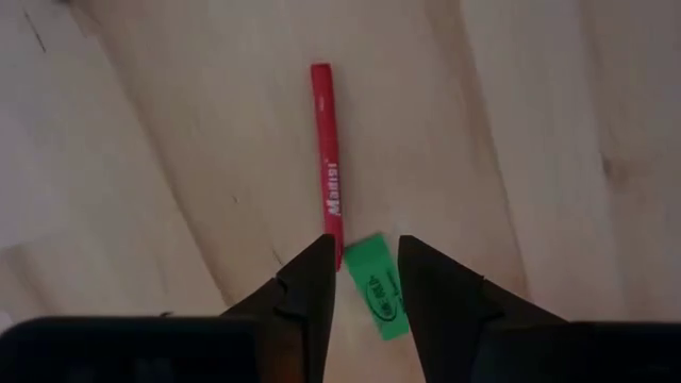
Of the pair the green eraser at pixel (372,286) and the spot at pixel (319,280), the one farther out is the green eraser at pixel (372,286).
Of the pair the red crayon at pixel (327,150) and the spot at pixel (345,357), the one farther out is the spot at pixel (345,357).
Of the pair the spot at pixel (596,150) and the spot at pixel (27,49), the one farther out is the spot at pixel (596,150).
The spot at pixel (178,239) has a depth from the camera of 15.5 centimetres.
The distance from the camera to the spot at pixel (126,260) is 15.5 centimetres.
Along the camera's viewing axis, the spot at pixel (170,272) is 15.8 centimetres out.
